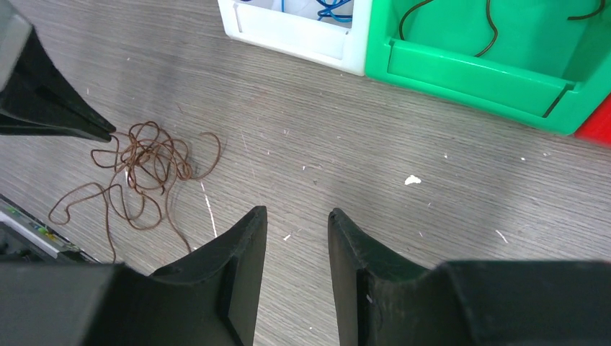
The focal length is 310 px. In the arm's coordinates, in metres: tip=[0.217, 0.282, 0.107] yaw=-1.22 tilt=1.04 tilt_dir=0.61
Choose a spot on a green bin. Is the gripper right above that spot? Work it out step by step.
Green bin: pixel (537, 81)
Going straight down, the gripper lands at: (345, 213)
Gap right in the picture ≈ 0.114 m
Gap up in the picture ≈ 0.068 m
Picture right, in the arm's axes = (cos(yaw), sin(yaw)) = (cos(-1.22), sin(-1.22)) = (0.344, -0.939)
Picture up, in the arm's axes = (-sin(yaw), cos(yaw)) = (0.939, 0.344)
Move = gap right · picture right + gap up · picture up = 0.114 · (0.344, -0.939) + 0.068 · (0.939, 0.344) = (0.103, -0.084) m
Goal = tip + move = (0.217, 0.282) + (0.103, -0.084) = (0.320, 0.198) m
Length of the move = √(0.103² + (-0.084)²) = 0.133 m
Lined up (within 0.02 m)? 0.133 ≥ 0.02, so no
